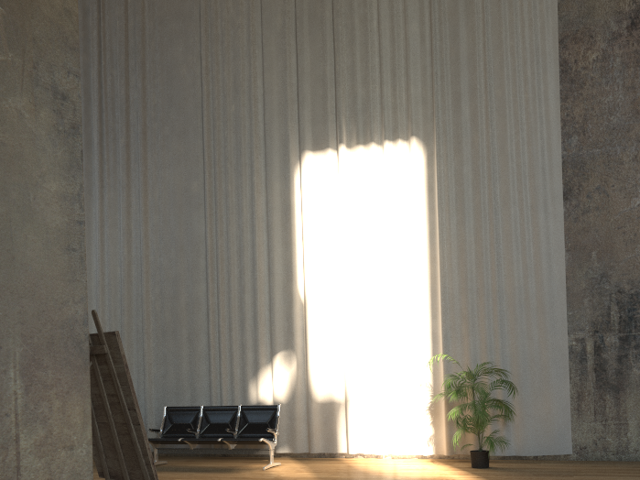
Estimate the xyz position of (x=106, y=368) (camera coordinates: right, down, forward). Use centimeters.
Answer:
(-128, 76, 473)

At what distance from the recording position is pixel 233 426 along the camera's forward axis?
35.7 ft

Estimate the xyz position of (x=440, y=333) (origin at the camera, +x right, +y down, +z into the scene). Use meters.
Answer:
(1.64, 1.27, 10.88)

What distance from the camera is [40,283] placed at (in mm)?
4035

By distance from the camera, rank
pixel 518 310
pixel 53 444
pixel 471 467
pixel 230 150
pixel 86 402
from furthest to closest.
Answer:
pixel 230 150
pixel 518 310
pixel 471 467
pixel 86 402
pixel 53 444

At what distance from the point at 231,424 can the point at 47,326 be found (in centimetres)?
721

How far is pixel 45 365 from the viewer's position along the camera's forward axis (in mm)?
3983

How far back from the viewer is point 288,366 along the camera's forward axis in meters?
11.6

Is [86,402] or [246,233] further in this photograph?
[246,233]

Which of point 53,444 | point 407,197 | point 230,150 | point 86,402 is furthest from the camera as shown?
point 230,150

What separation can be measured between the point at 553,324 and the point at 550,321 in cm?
5

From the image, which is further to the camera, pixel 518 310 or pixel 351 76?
pixel 351 76

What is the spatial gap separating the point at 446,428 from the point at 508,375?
1.37m

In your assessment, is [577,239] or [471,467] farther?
[577,239]

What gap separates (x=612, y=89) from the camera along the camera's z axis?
1084 centimetres

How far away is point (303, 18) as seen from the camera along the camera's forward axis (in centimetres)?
1227

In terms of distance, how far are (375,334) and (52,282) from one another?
24.6 ft

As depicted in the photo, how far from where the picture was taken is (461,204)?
1111 cm

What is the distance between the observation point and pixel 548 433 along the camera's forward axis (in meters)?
10.3

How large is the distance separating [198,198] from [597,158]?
571 cm

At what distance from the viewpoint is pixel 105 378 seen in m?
4.76

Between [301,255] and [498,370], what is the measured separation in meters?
3.47

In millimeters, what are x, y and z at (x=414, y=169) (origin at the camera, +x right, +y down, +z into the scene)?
(1289, -945, 11380)
